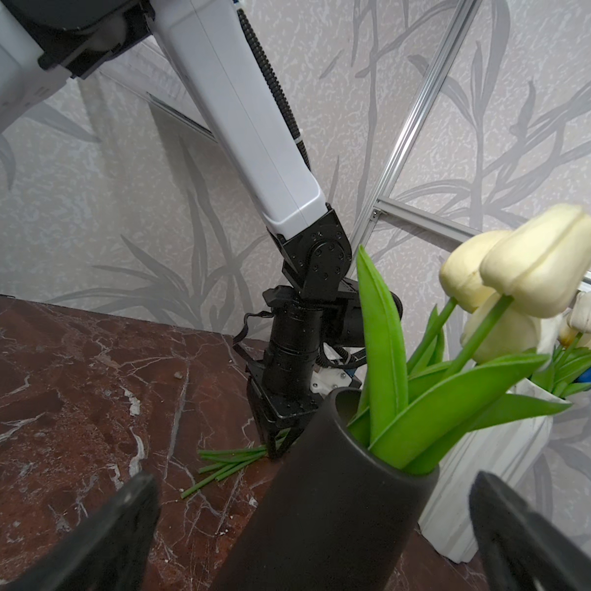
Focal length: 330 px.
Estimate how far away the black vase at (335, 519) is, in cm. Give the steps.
True size ~ 7.7 cm
Endpoints: (272, 482), (398, 557)
Size in pixels = sqrt((398 - 272)**2 + (557 - 482)**2) = 147 px
Distance = focal length * true size / size in pixels = 330 * 7.7 / 147 = 17.3 cm
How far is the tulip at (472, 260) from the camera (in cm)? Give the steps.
True size ~ 3.9 cm
Endpoints: (460, 305), (480, 234)
Size in pixels = sqrt((480 - 460)**2 + (305 - 234)**2) = 74 px
Distance = focal length * true size / size in pixels = 330 * 3.9 / 74 = 17.4 cm
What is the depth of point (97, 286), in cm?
62.6
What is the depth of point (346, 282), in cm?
37.8
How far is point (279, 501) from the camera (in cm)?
18.7
